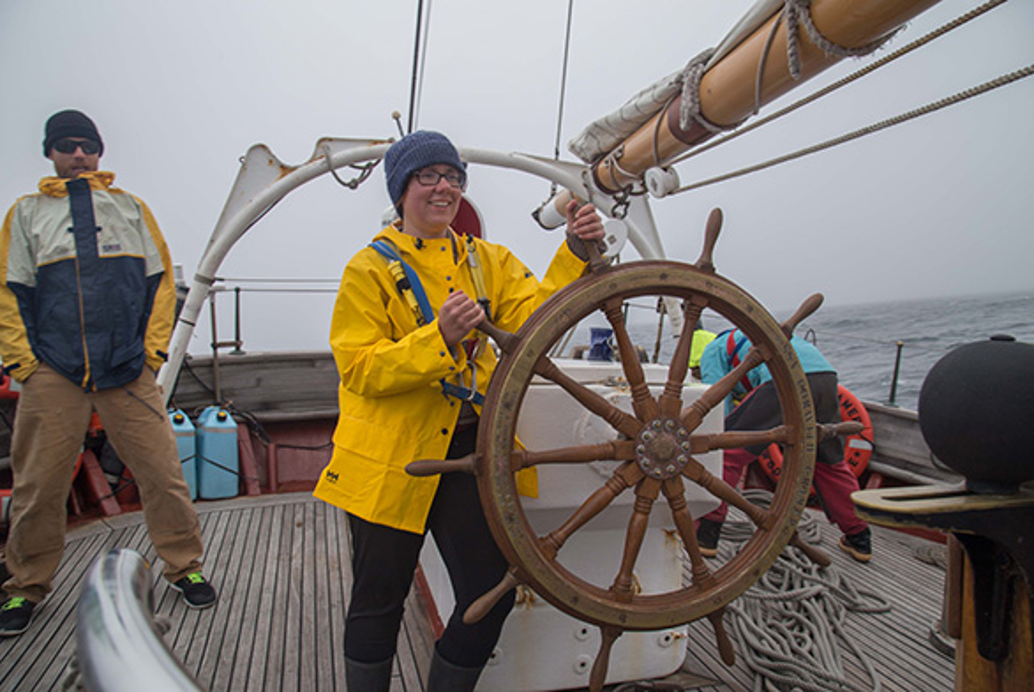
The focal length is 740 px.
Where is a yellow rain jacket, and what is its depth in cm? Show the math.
Pixel: (413, 368)
Opposite edges: (346, 509), (477, 240)
Apparent span = sqrt((477 - 346)**2 + (509 - 240)**2) = 299 px
True span ~ 66.2 cm
Depth = focal length * true span / apparent span = 740 * 66.2 / 299 = 163.8 cm
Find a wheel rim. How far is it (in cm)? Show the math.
Pixel: (505, 428)
Opposite edges: (600, 625), (681, 265)
Apparent span = sqrt((681 - 600)**2 + (625 - 265)**2) = 369 px
True span ~ 80.5 cm
Depth = focal length * true span / apparent span = 740 * 80.5 / 369 = 161.4 cm
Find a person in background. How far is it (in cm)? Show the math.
Pixel: (770, 417)
Opposite edges: (727, 332), (863, 562)
Apparent span = sqrt((863 - 727)**2 + (562 - 332)**2) = 267 px
True span ~ 108.7 cm
Depth = focal length * true span / apparent span = 740 * 108.7 / 267 = 301.3 cm
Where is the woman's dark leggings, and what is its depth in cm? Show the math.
Pixel: (399, 567)
Opposite edges: (374, 662), (475, 428)
Apparent span = sqrt((475 - 374)**2 + (662 - 428)**2) = 255 px
True span ~ 57.6 cm
Depth = focal length * true span / apparent span = 740 * 57.6 / 255 = 167.2 cm
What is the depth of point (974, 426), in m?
1.204
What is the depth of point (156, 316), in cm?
245.3
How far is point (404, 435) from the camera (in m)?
1.641
